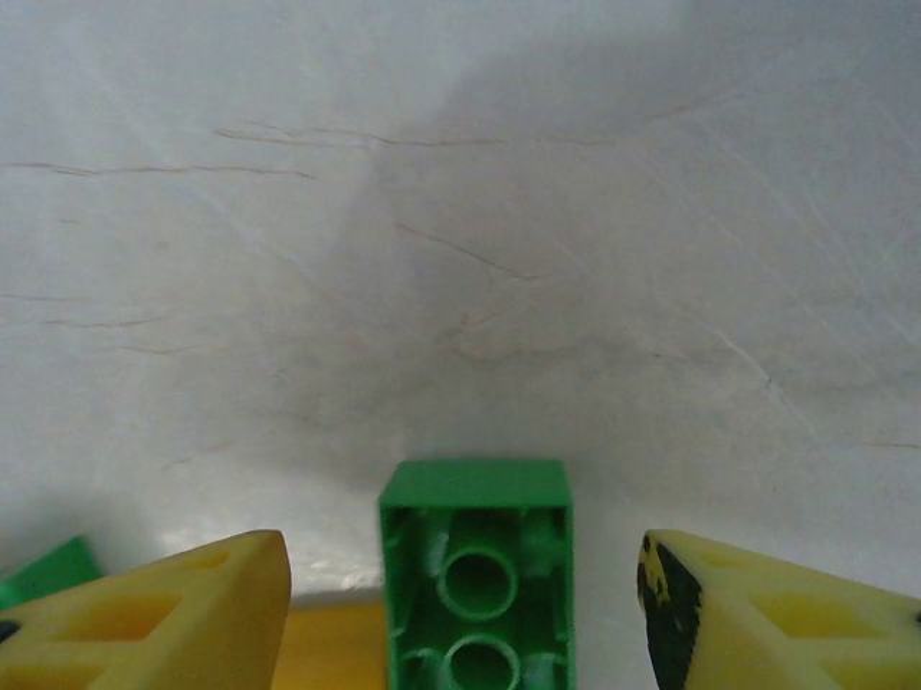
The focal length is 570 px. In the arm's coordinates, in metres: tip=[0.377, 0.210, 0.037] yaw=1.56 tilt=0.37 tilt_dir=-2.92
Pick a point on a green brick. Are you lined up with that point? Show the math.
Green brick: pixel (475, 582)
Spot straight below the gripper: (463, 557)
Offset right in the picture ≈ 0.002 m
Offset up in the picture ≈ -0.006 m
Picture right, in the arm's axes = (cos(yaw), sin(yaw)) = (cos(1.56), sin(1.56)) = (0.011, 1.000)
Picture up, in the arm's axes = (-sin(yaw), cos(yaw)) = (-1.000, 0.011)
Move = offset right · picture right + offset up · picture up = 0.002 · (0.011, 1.000) + (-0.006) · (-1.000, 0.011) = (0.006, 0.002) m
Target = tip + move = (0.377, 0.210) + (0.006, 0.002) = (0.383, 0.212) m
Length of the move = √(0.006² + 0.002²) = 0.006 m
Lined up (within 0.02 m)? 0.006 < 0.02, so yes
